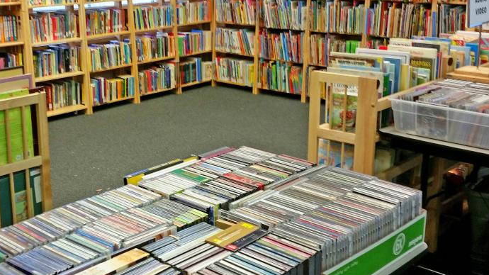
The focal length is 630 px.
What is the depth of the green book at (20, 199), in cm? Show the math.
Opposite edges: (19, 171), (21, 220)
True span ≈ 22.2 cm
Span in the image = √((21 - 19)² + (220 - 171)²) = 49 px
Distance from the camera = focal length × true span / span in the image = 630 × 22.2 / 49 = 285.4 cm
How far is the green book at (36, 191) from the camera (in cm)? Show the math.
Opposite edges: (34, 168), (36, 215)
True span ≈ 21.5 cm
Span in the image = √((36 - 34)² + (215 - 168)²) = 47 px
Distance from the camera = focal length × true span / span in the image = 630 × 21.5 / 47 = 288.2 cm
